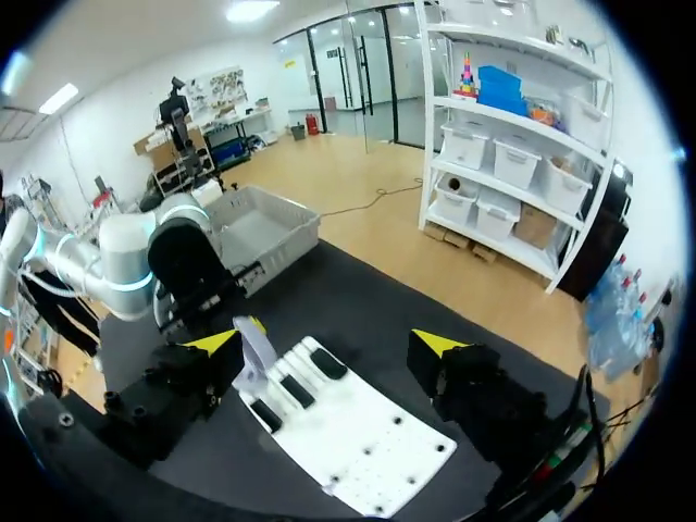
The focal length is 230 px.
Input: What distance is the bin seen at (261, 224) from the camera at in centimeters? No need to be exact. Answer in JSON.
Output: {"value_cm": 63}
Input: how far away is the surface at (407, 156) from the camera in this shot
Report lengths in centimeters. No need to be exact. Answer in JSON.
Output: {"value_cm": 277}
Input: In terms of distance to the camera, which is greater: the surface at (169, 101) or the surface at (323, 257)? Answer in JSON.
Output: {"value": "surface at (169, 101)"}
